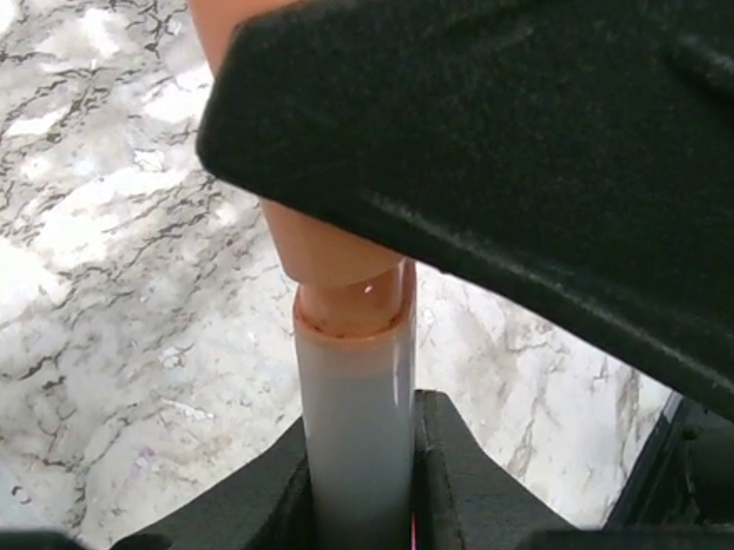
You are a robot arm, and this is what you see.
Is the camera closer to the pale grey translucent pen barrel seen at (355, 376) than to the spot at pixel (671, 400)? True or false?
true
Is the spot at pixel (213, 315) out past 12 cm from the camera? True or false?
true
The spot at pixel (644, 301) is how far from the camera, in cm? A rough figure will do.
6 cm
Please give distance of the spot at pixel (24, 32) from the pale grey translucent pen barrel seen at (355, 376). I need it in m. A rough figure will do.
0.21 m
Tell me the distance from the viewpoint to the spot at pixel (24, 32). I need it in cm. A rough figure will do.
24 cm
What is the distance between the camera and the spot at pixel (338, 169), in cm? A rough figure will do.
6 cm
